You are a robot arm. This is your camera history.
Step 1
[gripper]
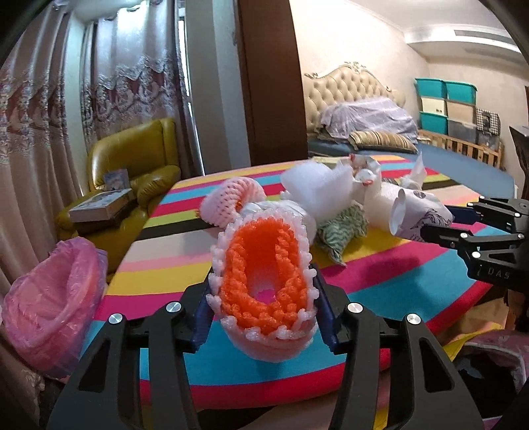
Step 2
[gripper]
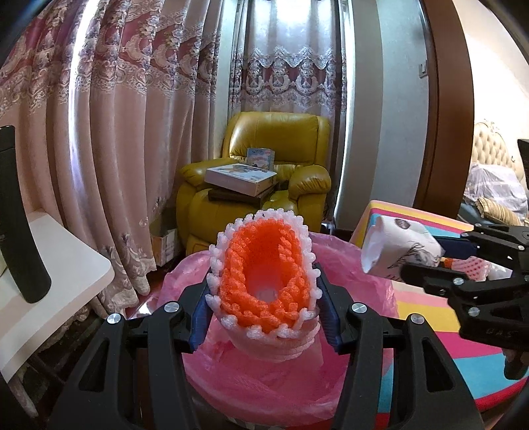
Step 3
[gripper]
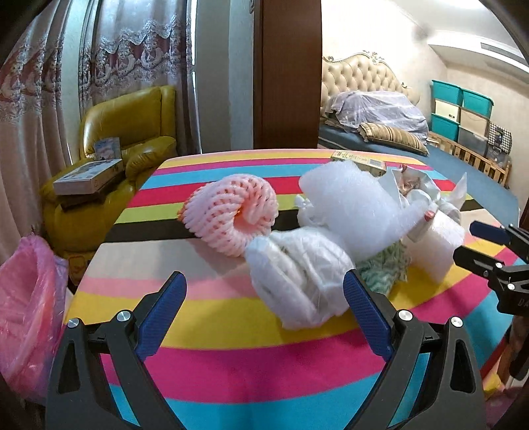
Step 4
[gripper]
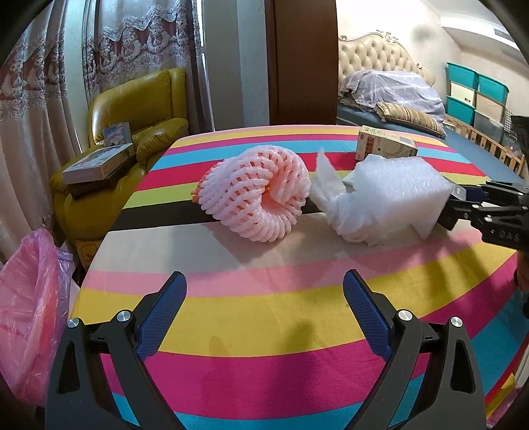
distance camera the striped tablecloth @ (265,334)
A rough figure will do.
Maybe 0.12 m.
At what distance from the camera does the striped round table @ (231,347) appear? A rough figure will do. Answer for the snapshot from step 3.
The camera is 0.13 m from the striped round table @ (231,347).
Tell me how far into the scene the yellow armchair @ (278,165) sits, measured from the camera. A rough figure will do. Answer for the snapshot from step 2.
Estimated at 1.48 m.
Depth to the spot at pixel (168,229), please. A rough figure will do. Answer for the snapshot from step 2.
Depth: 1.25 m.
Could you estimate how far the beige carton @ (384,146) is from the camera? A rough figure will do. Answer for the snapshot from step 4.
The beige carton @ (384,146) sits about 0.26 m away.
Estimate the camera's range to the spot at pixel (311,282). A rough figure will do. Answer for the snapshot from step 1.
I'd say 0.09 m.
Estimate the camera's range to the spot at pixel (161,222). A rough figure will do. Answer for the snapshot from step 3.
It's about 0.25 m away.
